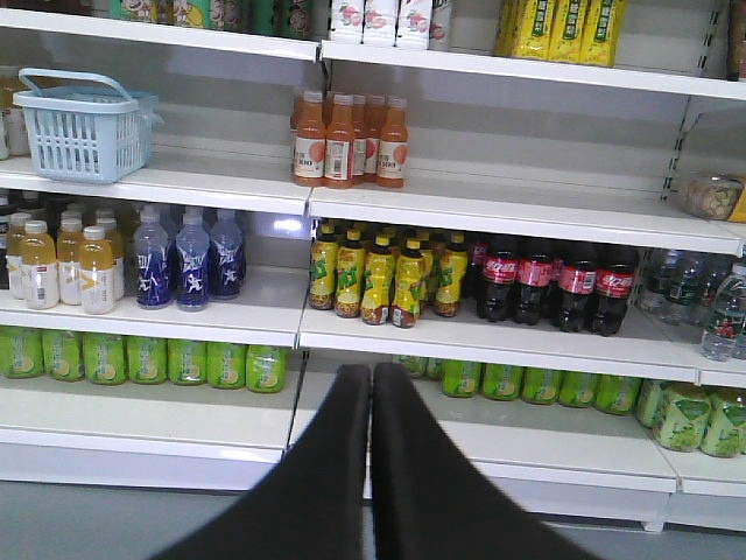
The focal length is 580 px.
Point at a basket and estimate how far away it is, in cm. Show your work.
Position in the image: (89, 133)
Opposite edges: (25, 121), (151, 134)
Size in pixels = sqrt((151 - 25)^2 + (134 - 121)^2) = 127 px
Physical size: about 24.1 cm
Distance from the camera = focal length * physical size / size in pixels = 580 * 24.1 / 127 = 110.1 cm
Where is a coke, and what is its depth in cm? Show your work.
Position in the image: (495, 282)
Opposite edges: (481, 275), (514, 280)
Size in pixels = sqrt((514 - 481)^2 + (280 - 275)^2) = 33 px
Physical size: about 7.8 cm
Distance from the camera = focal length * physical size / size in pixels = 580 * 7.8 / 33 = 137.1 cm
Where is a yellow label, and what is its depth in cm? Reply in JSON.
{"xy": [324, 251], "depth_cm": 131.5}
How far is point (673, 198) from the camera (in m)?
1.485
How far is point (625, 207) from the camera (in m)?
1.369
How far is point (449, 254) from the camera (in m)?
1.343
